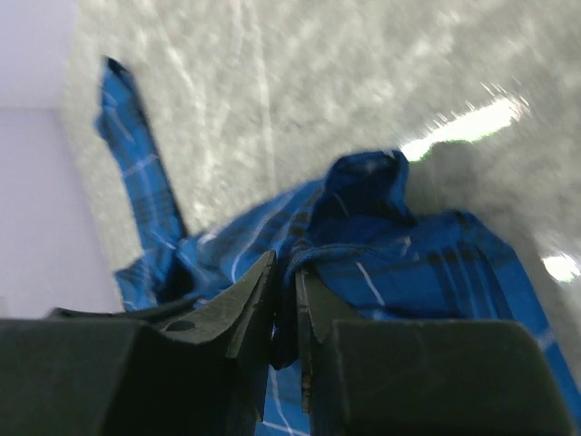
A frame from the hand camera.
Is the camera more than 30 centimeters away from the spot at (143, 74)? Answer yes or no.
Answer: Yes.
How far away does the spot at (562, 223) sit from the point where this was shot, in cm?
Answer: Estimated at 15.9 centimeters.
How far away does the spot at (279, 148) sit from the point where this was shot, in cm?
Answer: It's roughly 28.9 centimeters from the lens.
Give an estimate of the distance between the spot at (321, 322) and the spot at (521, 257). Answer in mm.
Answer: Roughly 144 millimeters in a straight line.
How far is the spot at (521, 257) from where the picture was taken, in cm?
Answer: Around 17.5 centimeters.
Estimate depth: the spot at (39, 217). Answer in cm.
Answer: 77.4 centimeters or so.
